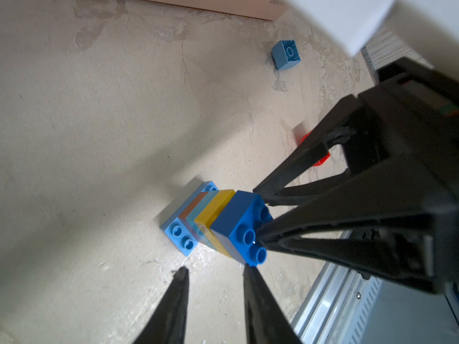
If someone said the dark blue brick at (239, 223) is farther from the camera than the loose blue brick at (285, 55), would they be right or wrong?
wrong
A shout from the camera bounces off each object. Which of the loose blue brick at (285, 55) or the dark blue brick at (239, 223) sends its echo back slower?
the loose blue brick
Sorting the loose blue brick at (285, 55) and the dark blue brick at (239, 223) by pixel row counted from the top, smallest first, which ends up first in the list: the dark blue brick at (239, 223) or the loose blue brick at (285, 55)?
the loose blue brick
